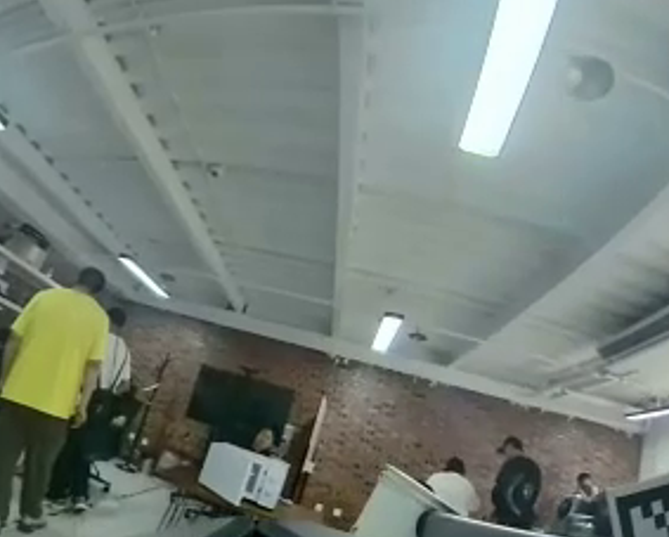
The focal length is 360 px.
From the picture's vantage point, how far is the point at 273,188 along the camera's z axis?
9.464 feet

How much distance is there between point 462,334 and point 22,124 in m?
5.06

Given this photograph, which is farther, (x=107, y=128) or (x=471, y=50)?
(x=107, y=128)

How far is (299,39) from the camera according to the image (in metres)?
1.75

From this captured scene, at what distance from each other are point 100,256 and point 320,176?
3797mm

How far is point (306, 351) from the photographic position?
5163 mm

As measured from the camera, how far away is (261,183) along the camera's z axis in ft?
9.40

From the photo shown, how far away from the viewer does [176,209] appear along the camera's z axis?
3101 millimetres

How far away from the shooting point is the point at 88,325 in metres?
1.70

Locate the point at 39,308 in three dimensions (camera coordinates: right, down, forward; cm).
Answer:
(-161.1, 16.5, 154.2)

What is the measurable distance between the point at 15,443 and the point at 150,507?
2.03 meters

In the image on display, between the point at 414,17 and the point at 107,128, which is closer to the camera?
the point at 414,17

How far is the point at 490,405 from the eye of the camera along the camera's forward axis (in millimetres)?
4823

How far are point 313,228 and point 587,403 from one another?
4.92 meters

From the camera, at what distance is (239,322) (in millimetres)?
5340

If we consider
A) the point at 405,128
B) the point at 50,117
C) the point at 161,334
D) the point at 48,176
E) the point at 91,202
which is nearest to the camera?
the point at 405,128

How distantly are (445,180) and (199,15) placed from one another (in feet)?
5.68

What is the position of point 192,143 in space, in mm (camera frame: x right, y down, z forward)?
(-1039, -989, 2566)

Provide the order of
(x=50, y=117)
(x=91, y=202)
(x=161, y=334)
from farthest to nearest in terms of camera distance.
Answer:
(x=161, y=334) > (x=91, y=202) > (x=50, y=117)

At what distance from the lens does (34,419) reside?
4.753 ft

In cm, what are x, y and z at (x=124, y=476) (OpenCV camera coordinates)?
(-250.1, 249.4, 333.7)

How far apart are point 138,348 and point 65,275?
1707 mm

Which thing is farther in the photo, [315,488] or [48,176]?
[315,488]
